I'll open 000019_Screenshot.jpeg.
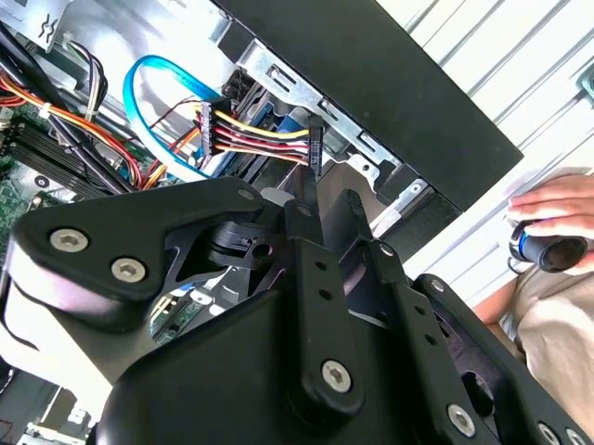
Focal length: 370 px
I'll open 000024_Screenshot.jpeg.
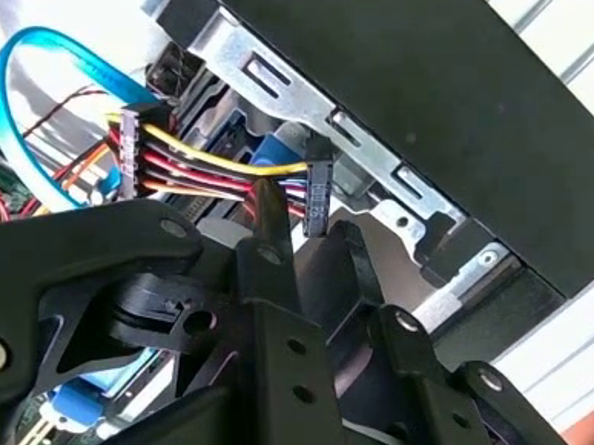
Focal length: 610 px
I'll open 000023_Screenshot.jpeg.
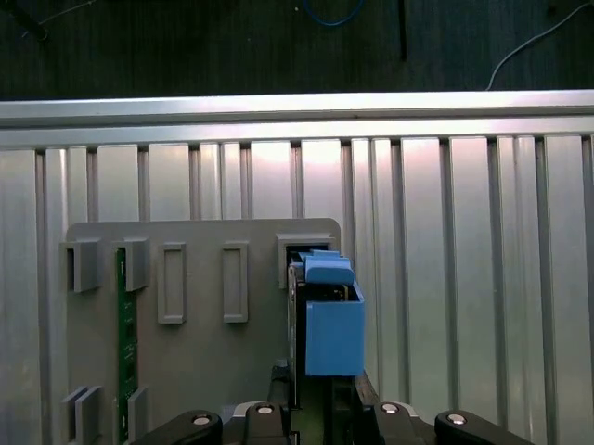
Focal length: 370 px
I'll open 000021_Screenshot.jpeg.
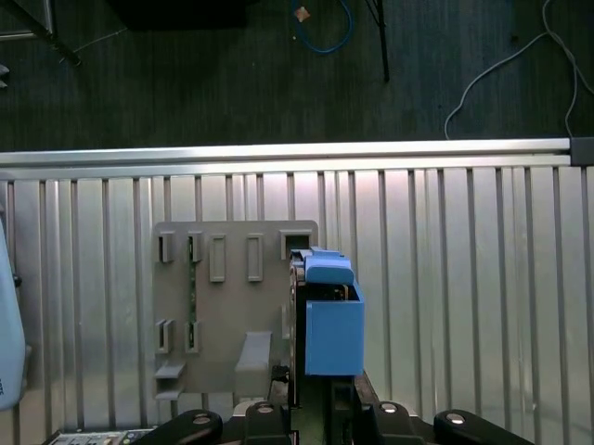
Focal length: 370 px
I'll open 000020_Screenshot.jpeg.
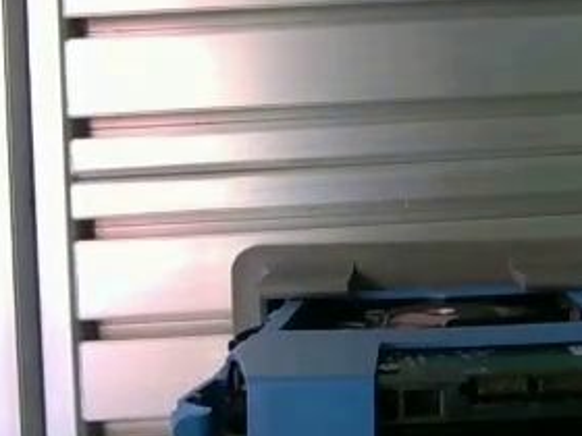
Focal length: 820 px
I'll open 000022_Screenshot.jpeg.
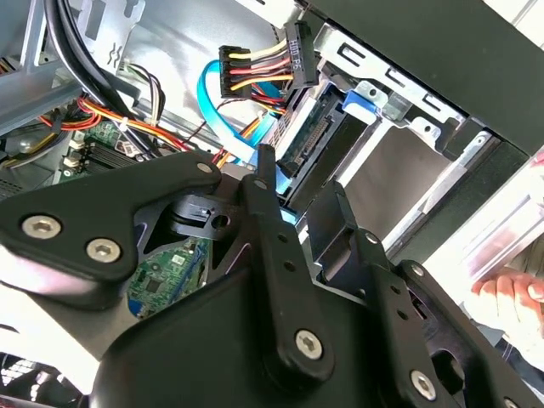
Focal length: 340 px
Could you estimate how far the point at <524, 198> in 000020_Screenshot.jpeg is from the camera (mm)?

316 mm.

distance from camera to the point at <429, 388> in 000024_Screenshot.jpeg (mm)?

100 mm.

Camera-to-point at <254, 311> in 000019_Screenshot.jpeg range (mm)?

78 mm.

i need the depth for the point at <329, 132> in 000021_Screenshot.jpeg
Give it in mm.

1304 mm.

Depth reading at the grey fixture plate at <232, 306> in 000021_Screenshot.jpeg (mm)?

460 mm.

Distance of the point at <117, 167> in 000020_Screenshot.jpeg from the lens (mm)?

338 mm.

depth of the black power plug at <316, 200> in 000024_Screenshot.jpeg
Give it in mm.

153 mm.

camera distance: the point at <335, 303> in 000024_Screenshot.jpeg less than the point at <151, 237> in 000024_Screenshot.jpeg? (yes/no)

No.

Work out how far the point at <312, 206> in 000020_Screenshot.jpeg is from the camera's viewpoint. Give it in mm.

328 mm.

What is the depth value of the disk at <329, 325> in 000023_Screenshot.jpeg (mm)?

120 mm.

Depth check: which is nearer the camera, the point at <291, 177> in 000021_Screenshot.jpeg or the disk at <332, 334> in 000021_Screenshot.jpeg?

The disk at <332, 334> in 000021_Screenshot.jpeg.

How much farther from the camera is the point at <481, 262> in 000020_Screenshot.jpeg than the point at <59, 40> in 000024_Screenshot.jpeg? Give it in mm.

137 mm.

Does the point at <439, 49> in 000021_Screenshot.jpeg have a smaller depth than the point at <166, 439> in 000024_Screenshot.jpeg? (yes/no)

No.

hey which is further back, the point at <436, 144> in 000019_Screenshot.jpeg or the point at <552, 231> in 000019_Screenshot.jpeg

The point at <552, 231> in 000019_Screenshot.jpeg.

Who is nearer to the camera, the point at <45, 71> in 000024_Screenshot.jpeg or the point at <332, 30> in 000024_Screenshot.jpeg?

The point at <332, 30> in 000024_Screenshot.jpeg.

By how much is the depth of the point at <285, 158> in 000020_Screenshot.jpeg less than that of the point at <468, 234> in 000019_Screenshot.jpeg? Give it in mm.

66 mm.

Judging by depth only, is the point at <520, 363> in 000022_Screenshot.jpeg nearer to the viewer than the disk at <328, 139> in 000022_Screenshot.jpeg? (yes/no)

No.

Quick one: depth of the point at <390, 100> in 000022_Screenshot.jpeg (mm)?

166 mm.

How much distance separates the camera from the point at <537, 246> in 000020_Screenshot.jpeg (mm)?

314 mm.

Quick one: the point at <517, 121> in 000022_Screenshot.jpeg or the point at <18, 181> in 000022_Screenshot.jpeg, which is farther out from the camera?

The point at <18, 181> in 000022_Screenshot.jpeg.

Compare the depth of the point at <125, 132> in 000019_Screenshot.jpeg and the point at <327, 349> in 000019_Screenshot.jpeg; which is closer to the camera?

The point at <327, 349> in 000019_Screenshot.jpeg.

